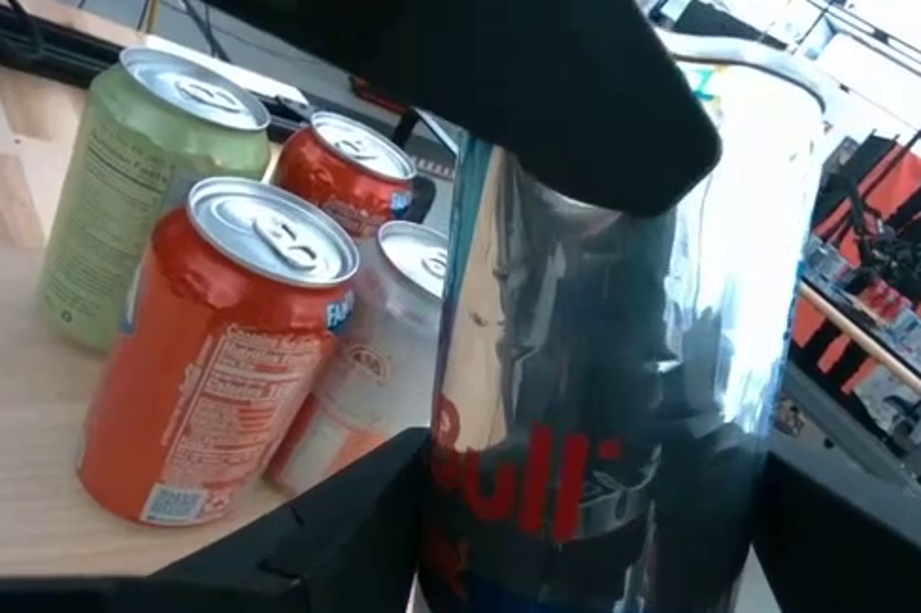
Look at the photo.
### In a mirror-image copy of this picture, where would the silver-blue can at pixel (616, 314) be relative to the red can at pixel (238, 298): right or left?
left

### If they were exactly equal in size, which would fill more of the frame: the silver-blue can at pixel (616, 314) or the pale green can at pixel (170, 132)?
the silver-blue can

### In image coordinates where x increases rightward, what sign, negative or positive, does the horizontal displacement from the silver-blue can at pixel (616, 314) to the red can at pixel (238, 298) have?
negative

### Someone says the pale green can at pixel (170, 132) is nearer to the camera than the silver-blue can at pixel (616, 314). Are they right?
no

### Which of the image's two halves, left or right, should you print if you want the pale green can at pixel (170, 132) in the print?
left

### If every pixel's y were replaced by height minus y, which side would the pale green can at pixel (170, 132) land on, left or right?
left

